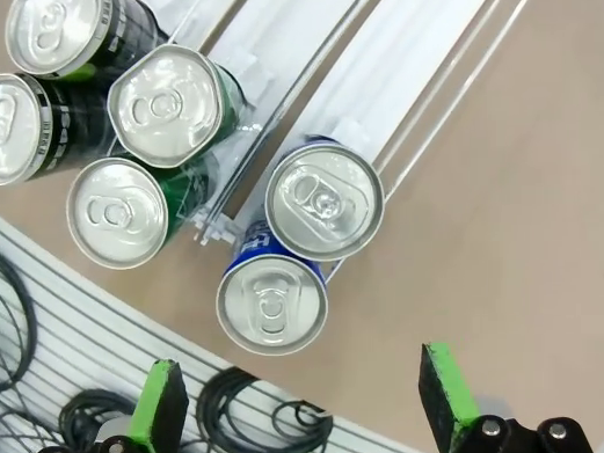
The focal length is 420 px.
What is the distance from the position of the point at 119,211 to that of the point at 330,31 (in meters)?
0.200

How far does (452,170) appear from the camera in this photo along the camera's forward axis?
31.9 cm

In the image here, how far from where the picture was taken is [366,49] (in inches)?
11.36

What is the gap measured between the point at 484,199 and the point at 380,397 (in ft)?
0.666

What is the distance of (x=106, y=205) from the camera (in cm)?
17.5

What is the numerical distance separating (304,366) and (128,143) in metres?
0.257

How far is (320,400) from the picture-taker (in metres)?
0.365

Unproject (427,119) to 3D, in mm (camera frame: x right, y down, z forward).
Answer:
(95, -83, 309)

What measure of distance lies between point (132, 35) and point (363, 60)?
0.167m

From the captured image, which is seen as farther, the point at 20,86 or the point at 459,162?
the point at 459,162

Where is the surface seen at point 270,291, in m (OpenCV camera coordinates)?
(-0.014, 0.029, 0.187)

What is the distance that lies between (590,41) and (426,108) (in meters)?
0.183

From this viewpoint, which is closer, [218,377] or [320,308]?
[320,308]

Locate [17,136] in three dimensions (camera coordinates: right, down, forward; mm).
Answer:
(-129, -43, 159)

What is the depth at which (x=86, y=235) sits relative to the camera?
7.05 inches

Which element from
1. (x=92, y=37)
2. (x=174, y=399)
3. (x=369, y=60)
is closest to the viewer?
(x=174, y=399)

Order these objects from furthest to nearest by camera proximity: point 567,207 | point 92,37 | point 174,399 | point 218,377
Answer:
point 218,377, point 567,207, point 92,37, point 174,399

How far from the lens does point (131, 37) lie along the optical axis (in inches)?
7.32

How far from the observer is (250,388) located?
1.695 feet

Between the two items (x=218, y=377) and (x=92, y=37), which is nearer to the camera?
(x=92, y=37)

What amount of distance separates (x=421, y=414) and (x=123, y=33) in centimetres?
39.8

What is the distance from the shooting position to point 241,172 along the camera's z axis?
1.006 ft

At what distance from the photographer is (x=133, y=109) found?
166 mm
